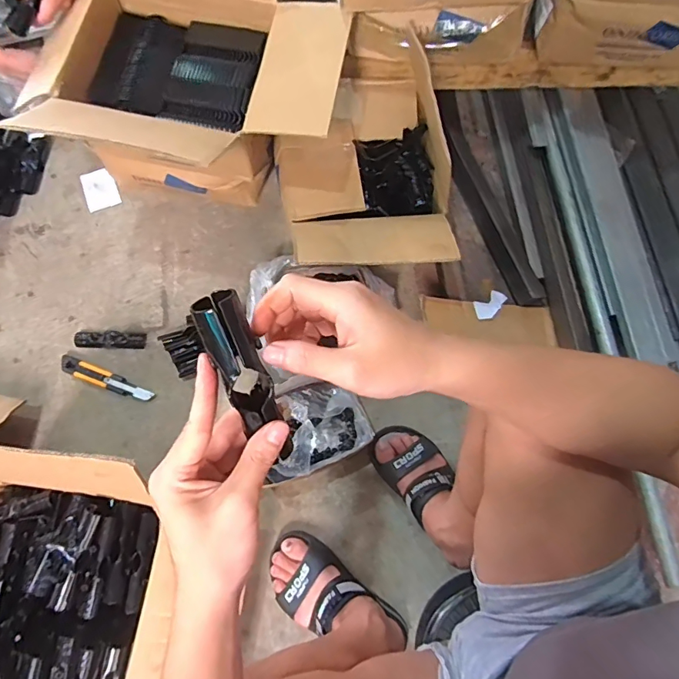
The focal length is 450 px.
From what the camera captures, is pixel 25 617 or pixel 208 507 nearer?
pixel 208 507

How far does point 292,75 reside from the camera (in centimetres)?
72.3

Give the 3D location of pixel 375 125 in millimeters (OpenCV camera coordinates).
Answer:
(70, -418, 886)

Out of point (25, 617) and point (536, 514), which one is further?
point (25, 617)

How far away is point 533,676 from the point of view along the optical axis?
40.8 centimetres

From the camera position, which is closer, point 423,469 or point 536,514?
point 536,514

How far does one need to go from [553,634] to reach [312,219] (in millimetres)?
662

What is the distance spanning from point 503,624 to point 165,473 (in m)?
0.444

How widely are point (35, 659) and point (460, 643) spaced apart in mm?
526

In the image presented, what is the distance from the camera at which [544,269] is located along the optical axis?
2.908 feet

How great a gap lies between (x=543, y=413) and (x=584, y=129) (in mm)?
830

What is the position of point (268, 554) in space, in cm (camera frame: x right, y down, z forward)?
(-11.9, 36.0, 76.1)

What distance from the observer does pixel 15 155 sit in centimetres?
95.1

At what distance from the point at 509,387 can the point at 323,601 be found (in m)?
0.540

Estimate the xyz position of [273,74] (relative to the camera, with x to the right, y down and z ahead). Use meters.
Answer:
(-0.105, -0.424, 0.727)

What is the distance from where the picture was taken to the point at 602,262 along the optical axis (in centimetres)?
84.8

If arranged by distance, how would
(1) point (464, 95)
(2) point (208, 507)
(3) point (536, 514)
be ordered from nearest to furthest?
(2) point (208, 507) < (3) point (536, 514) < (1) point (464, 95)

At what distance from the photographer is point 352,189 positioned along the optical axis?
0.804m

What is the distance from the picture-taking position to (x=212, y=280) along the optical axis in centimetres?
91.6

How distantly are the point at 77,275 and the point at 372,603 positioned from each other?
31.96 inches

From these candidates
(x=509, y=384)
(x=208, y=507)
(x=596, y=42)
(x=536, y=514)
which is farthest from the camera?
(x=596, y=42)

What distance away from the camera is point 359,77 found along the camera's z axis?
934 mm

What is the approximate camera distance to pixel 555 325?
0.861 meters
